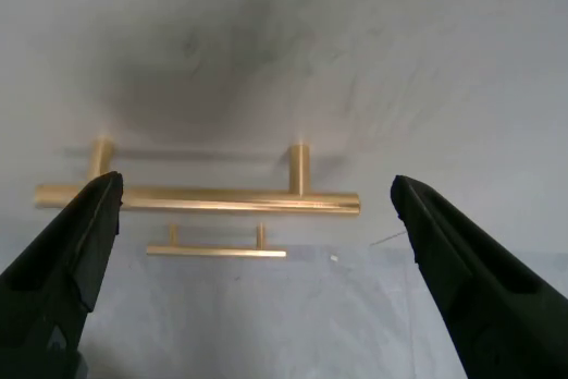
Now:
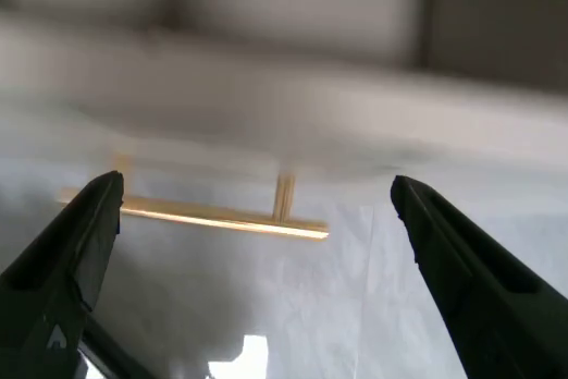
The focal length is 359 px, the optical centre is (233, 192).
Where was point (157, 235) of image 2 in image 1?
[165, 355]
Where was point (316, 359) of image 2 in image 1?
out of view
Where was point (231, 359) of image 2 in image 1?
out of view
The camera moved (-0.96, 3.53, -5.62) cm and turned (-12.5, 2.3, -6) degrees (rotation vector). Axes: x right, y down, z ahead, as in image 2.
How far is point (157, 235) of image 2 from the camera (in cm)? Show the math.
Same point in image 1: (165, 355)
Lens distortion: small
Without the rotation = (165, 355) rotated by (12.5, -2.3, 6) degrees = (143, 261)
Parallax in y = 261 - 235 = 26 px
Pixels from centre = 261 - 192 = 69 px
Depth = (focal length * move down - pixels from centre * move ahead) / parallax = (359 * 3.53 - 69 * (-5.62)) / 26 = (1267.27 - (-387.78)) / 26 = 1655.05 / 26 = 63.7 cm
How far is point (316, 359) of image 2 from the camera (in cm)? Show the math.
Same point in image 1: out of view, so can't triangulate
Estimated depth: about 62.4 cm
